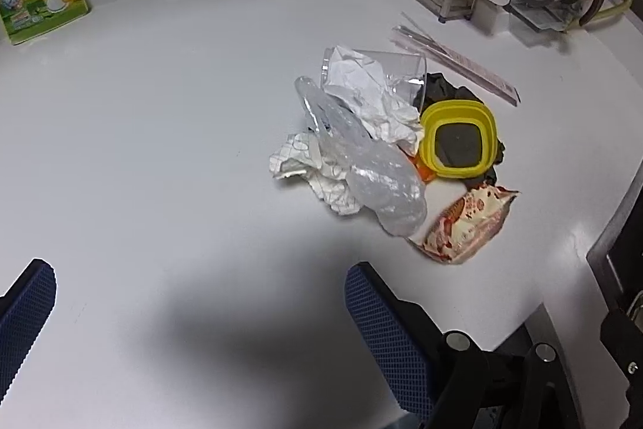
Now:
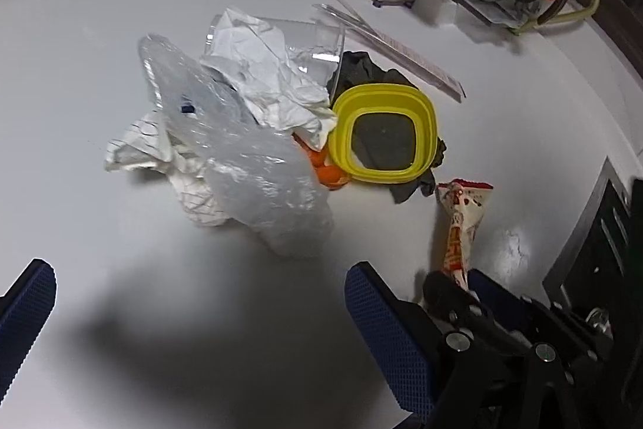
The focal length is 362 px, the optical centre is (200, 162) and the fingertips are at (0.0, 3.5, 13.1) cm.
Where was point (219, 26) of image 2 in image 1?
[332, 59]
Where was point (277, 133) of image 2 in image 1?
[388, 145]
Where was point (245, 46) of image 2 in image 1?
[353, 75]
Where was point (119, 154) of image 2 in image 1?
[283, 165]
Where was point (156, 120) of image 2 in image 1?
[308, 139]
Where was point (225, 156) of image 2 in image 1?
[362, 163]
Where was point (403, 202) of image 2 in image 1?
[474, 192]
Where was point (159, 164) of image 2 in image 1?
[308, 171]
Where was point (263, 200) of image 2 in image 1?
[388, 192]
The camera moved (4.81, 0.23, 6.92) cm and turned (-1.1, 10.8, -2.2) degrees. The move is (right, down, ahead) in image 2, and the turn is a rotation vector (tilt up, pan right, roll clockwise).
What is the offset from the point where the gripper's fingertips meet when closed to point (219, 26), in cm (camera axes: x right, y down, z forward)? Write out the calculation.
Match in image 1: (332, 59)
Lens distortion: too large to triangulate
Depth ~ 23.5 cm
Right of the camera ~ 1.3 cm
Down from the camera ~ -9.2 cm
Offset = (right, down, depth) - fingertips = (1.3, -9.2, 23.5) - (0.0, 3.5, 13.1) = (1.3, -12.7, 10.4) cm
Between the fingers? no
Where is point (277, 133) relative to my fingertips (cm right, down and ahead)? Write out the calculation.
Match in image 1: (388, 145)
Lens distortion: too large to triangulate
Depth ~ 18.7 cm
Right of the camera = (x - centre x) * depth / focal length = (277 - 200) * 18.7 / 362 = 4.0 cm
Down from the camera = (y - centre y) * depth / focal length = (133 - 162) * 18.7 / 362 = -1.5 cm
Offset = (right, down, depth) - fingertips = (4.0, -1.5, 18.7) - (0.0, 3.5, 13.1) = (4.0, -5.0, 5.6) cm
Between the fingers? no
